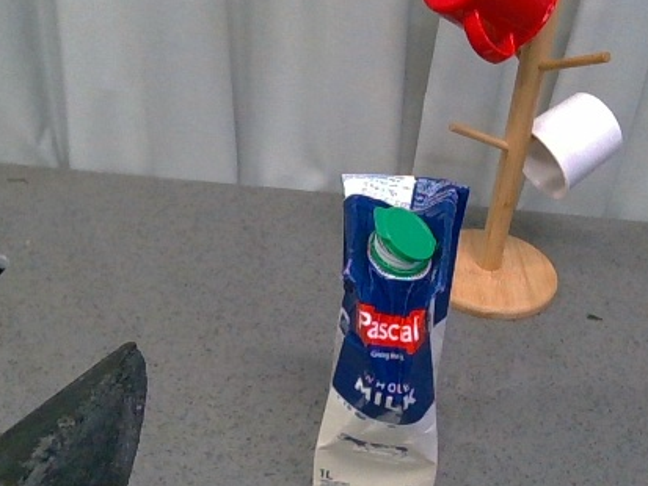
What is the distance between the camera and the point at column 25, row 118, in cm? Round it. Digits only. 73
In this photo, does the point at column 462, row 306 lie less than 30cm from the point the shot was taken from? no
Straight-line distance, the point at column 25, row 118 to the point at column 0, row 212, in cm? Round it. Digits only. 13
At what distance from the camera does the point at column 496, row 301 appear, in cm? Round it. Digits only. 55
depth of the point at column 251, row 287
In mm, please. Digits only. 578
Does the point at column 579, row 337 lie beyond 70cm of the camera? no
